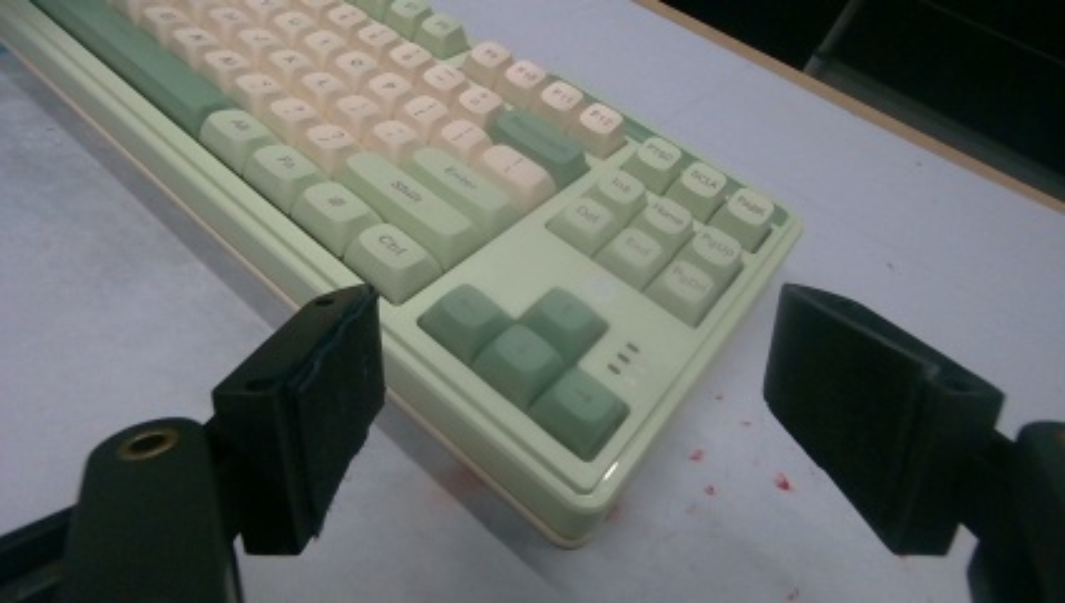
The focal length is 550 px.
Any idea how wide one of the dark green arrow keys is? Answer in a sentence.

My estimate is 1.7 cm.

Tell me how far into the scene the dark green arrow keys sits, measured from the camera. Tell me briefly.

Depth: 13.8 cm.

